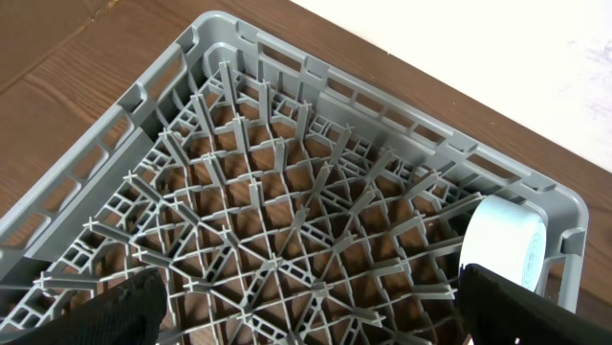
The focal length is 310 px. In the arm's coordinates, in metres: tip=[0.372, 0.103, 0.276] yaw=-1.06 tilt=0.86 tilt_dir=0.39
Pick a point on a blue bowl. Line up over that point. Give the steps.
Blue bowl: pixel (502, 243)
Where the gripper would land: (270, 296)
Error right in the picture ≈ 0.216 m
Error up in the picture ≈ 0.048 m
Picture right, in the arm's axes = (cos(yaw), sin(yaw)) = (cos(-1.06), sin(-1.06)) = (0.489, -0.872)
Picture up, in the arm's axes = (-sin(yaw), cos(yaw)) = (0.872, 0.489)
Move = error right · picture right + error up · picture up = 0.216 · (0.489, -0.872) + 0.048 · (0.872, 0.489) = (0.147, -0.165) m
New position = tip + move = (0.372, 0.103) + (0.147, -0.165) = (0.519, -0.062) m
Length of the move = √(0.147² + (-0.165)²) = 0.221 m
Already lined up (within 0.02 m)? 0.221 ≥ 0.02, so no
